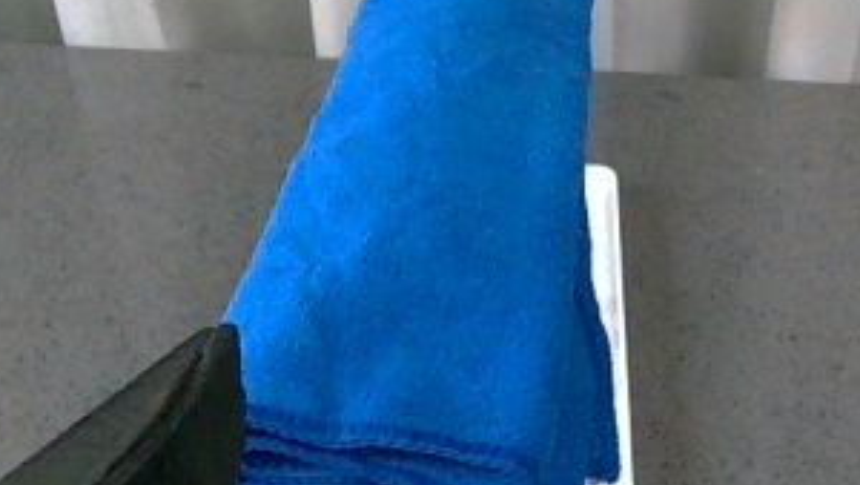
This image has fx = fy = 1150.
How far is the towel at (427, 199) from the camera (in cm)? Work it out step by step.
True size ≈ 9.5 cm
Edges: (274, 206), (583, 192)
Size in pixels = √((583 − 274)² + (206 − 192)²) = 309 px
Depth = focal length × true size ÷ size in pixels = 1150 × 9.5 ÷ 309 = 35.4 cm
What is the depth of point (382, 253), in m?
0.325
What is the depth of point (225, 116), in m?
0.654
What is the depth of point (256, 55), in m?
0.716
